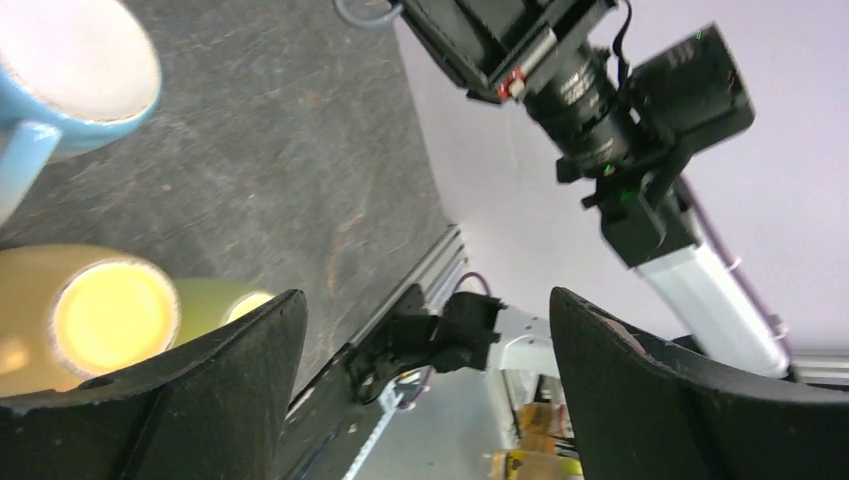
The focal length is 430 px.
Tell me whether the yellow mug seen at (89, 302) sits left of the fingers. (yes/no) yes
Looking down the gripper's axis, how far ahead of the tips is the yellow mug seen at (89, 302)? 0.7 inches more.
